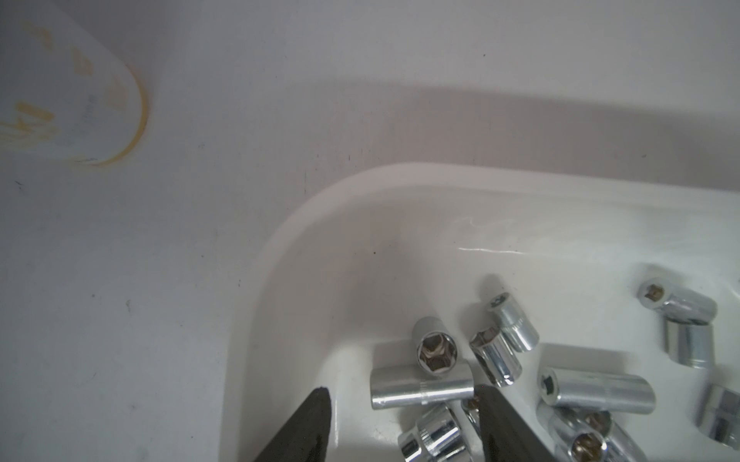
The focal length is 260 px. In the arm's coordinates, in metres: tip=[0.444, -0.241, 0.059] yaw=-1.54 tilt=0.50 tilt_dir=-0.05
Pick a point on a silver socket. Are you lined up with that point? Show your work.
Silver socket: pixel (569, 389)
Spot straight below the gripper: (383, 349)
Error right in the image ≈ 0.091 m
Error up in the image ≈ -0.016 m
Image right, in the arm's axes = (cos(yaw), sin(yaw)) = (cos(-1.54), sin(-1.54)) = (0.031, -1.000)
Image up, in the arm's axes = (-sin(yaw), cos(yaw)) = (1.000, 0.031)
Move = error right · image right + error up · image up = 0.091 · (0.031, -1.000) + (-0.016) · (1.000, 0.031) = (-0.013, -0.091) m
New position = tip + move = (0.444, -0.241) + (-0.013, -0.091) = (0.431, -0.332) m
Distance to move = √((-0.013)² + (-0.091)²) = 0.092 m
Lined up (within 0.02 m)? 0.092 ≥ 0.02, so no
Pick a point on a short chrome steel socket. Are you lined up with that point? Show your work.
Short chrome steel socket: pixel (664, 297)
Spot straight below the gripper: (383, 349)
Error right in the image ≈ 0.143 m
Error up in the image ≈ 0.026 m
Image right, in the arm's axes = (cos(yaw), sin(yaw)) = (cos(-1.54), sin(-1.54)) = (0.031, -1.000)
Image up, in the arm's axes = (-sin(yaw), cos(yaw)) = (1.000, 0.031)
Move = error right · image right + error up · image up = 0.143 · (0.031, -1.000) + 0.026 · (1.000, 0.031) = (0.030, -0.142) m
New position = tip + move = (0.444, -0.241) + (0.030, -0.142) = (0.474, -0.383) m
Distance to move = √(0.030² + (-0.142)²) = 0.145 m
Lined up (within 0.02 m)? 0.145 ≥ 0.02, so no
